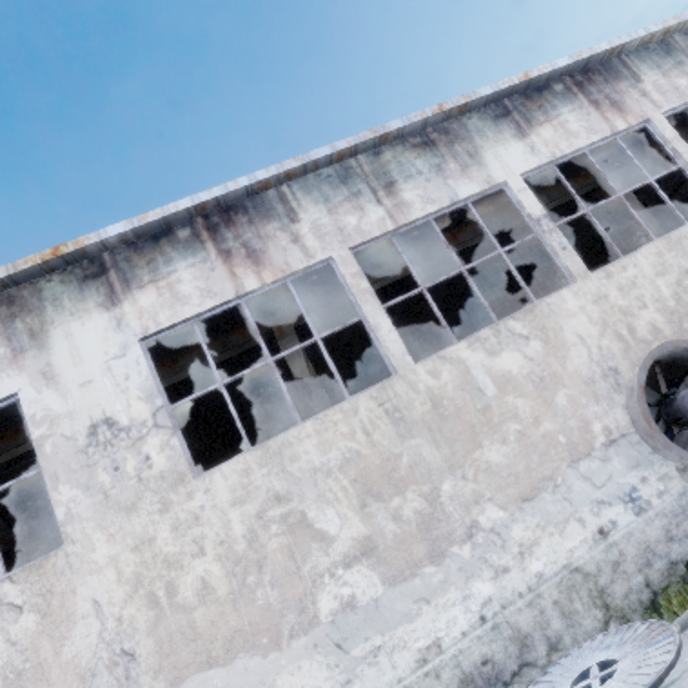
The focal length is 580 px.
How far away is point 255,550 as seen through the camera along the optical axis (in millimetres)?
9492

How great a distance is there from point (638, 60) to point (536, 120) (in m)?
3.49

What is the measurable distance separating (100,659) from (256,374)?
540 inches

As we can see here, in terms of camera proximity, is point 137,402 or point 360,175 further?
point 360,175

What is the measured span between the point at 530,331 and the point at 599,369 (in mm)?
1428

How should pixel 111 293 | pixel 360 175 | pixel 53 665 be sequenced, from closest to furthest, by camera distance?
pixel 53 665 → pixel 111 293 → pixel 360 175

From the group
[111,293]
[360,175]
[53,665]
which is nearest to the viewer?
[53,665]

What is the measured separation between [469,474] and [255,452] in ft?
11.7

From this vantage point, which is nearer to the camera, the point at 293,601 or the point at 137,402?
the point at 293,601

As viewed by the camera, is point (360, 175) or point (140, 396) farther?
point (360, 175)

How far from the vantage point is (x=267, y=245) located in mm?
11149

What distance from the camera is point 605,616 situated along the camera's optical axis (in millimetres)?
9233

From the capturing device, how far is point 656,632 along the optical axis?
21.8 ft

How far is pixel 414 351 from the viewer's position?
29.8m

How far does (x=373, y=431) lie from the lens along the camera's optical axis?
10.1m

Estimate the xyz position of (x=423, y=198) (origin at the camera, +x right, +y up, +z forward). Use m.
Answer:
(1.65, 3.01, 11.56)

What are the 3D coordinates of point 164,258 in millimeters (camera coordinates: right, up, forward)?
(-3296, 1637, 11019)

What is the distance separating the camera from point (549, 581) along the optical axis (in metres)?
9.38

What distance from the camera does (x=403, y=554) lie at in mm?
9487

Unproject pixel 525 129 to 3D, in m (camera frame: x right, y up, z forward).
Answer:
(4.05, 4.79, 12.19)

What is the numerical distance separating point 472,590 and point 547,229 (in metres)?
6.82

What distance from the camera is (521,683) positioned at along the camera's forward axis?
29.4 ft

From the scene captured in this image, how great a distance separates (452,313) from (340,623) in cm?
2045
